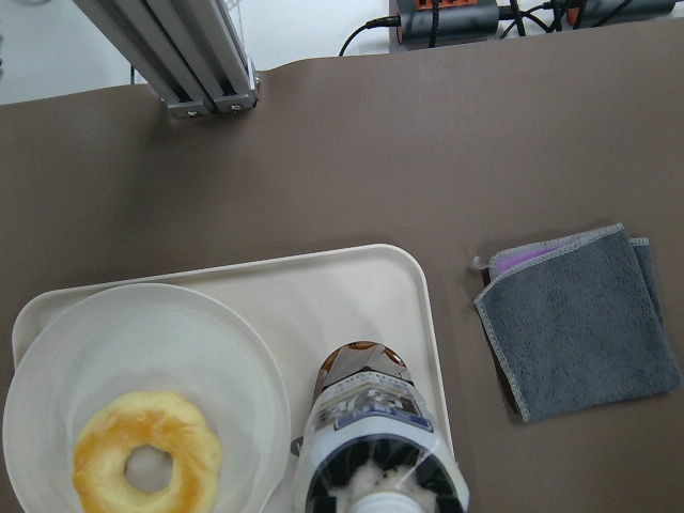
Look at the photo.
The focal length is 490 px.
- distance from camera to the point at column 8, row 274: 0.377 m
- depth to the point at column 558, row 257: 0.369 m
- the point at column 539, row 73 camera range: 0.389 m
